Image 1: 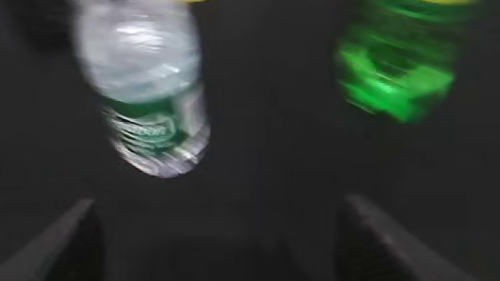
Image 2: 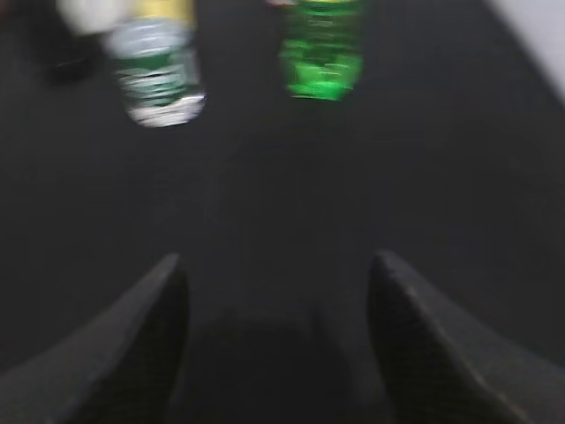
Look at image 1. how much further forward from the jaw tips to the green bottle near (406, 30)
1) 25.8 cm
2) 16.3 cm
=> 2) 16.3 cm
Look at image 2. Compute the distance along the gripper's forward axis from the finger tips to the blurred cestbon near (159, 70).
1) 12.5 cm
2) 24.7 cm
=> 2) 24.7 cm
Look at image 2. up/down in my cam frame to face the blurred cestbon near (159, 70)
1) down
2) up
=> 2) up
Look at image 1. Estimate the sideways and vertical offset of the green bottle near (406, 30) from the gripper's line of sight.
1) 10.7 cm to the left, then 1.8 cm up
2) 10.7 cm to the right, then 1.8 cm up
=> 2) 10.7 cm to the right, then 1.8 cm up
